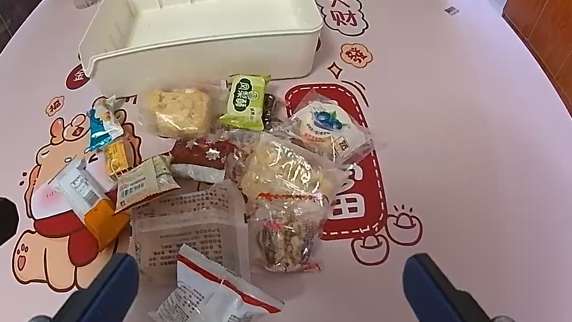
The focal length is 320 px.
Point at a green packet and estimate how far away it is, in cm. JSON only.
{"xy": [244, 109], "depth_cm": 34.7}
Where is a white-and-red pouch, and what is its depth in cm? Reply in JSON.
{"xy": [203, 315], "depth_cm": 20.9}
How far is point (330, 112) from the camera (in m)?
0.337
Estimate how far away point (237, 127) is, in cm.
35.4
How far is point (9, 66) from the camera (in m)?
0.479
